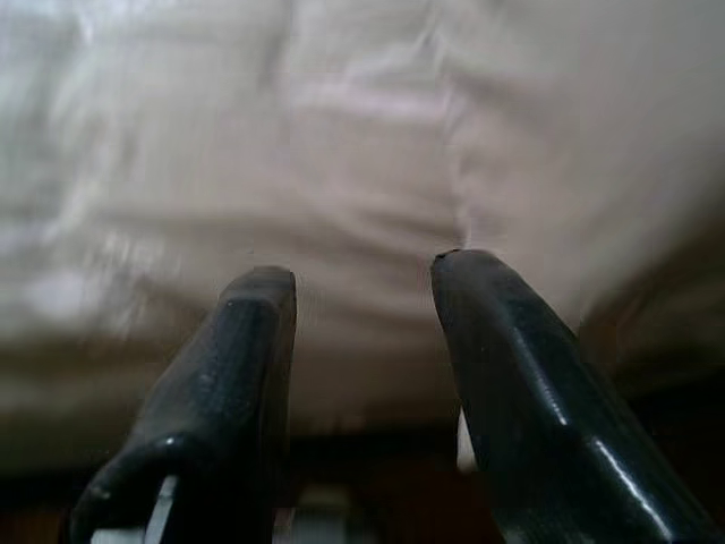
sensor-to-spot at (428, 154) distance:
9.1 inches.
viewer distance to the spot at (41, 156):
9.7 inches.
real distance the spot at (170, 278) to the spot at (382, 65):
6.5 inches.
